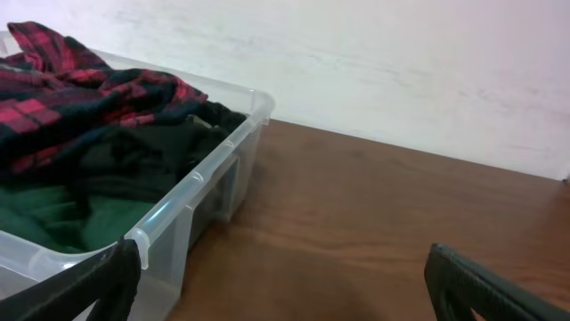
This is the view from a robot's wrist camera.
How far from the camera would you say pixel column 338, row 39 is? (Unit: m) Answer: approximately 0.542 m
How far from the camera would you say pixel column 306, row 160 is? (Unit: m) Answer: approximately 0.500 m
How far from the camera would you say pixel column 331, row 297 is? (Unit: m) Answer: approximately 0.279 m
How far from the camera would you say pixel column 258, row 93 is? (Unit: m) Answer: approximately 0.333 m
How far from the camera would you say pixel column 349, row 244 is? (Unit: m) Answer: approximately 0.344 m
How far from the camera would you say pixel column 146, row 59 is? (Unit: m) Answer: approximately 0.606 m
